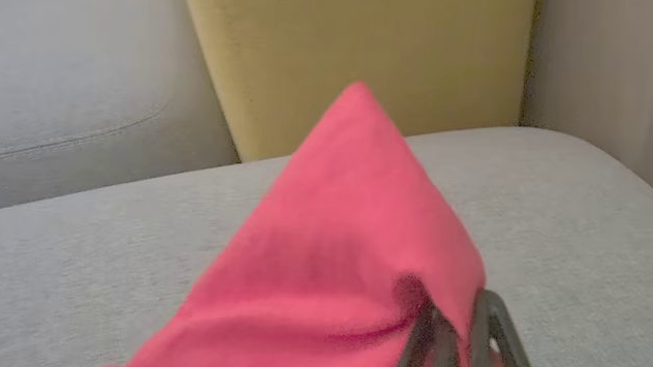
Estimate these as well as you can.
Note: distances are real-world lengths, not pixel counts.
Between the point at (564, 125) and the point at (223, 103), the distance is 0.344 meters.
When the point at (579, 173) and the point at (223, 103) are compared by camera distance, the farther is the point at (223, 103).
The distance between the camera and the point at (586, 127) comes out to 0.470 meters.
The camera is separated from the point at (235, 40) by 0.477 meters.
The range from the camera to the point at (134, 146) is 0.551 meters.
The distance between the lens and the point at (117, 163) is 0.546 meters.
